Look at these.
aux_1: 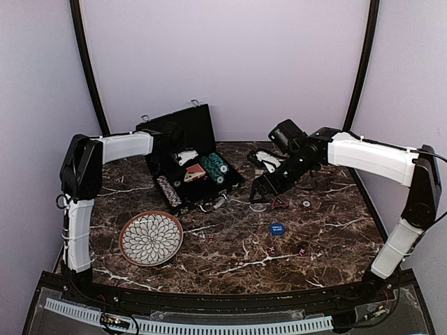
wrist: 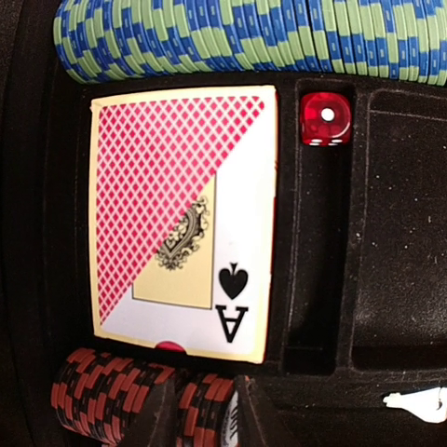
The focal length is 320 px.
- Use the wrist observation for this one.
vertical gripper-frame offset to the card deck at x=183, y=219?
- In the end effector frame, the vertical misalignment between the approach axis and the card deck at x=183, y=219 is 4.7 centimetres up.
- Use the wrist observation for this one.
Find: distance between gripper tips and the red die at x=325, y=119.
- The gap from the gripper tips to the red die at x=325, y=119 is around 9.6 centimetres.
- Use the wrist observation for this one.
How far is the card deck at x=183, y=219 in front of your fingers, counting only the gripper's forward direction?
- Counting only the direction the gripper points, the card deck at x=183, y=219 is ahead of the jaw tips by 3.1 centimetres.
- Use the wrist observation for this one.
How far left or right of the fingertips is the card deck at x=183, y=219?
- Taken left-right from the claw, the card deck at x=183, y=219 is located 0.7 centimetres to the left.
